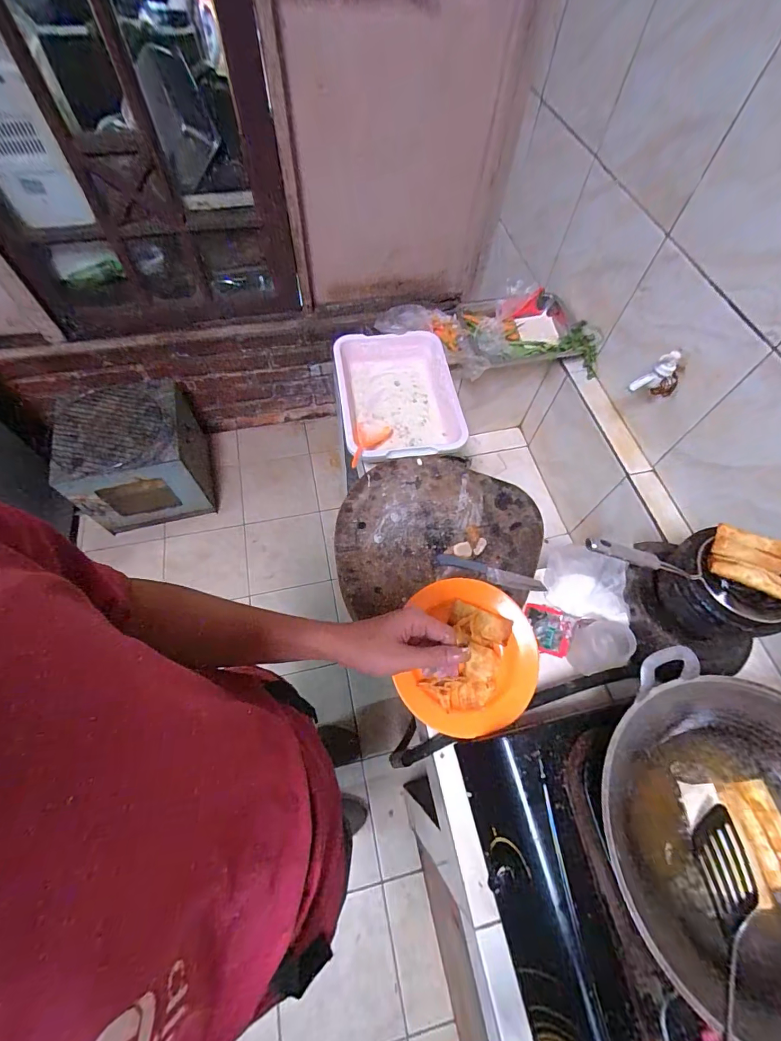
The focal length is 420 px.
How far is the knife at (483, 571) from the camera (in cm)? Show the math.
Opposite edges: (435, 558), (546, 591)
Actual span across the view ~ 19.2 cm
Span in pixels = sqrt((546 - 435)**2 + (591 - 558)**2) = 116 px
Distance from the camera = focal length * actual span / span in pixels = 420 * 19.2 / 116 = 69.5 cm
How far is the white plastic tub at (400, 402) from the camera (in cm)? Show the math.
Opposite edges: (338, 399), (458, 399)
Actual span across the view ~ 26.0 cm
Span in pixels = 458 - 338 = 120 px
Distance from the camera = focal length * actual span / span in pixels = 420 * 26.0 / 120 = 91.0 cm
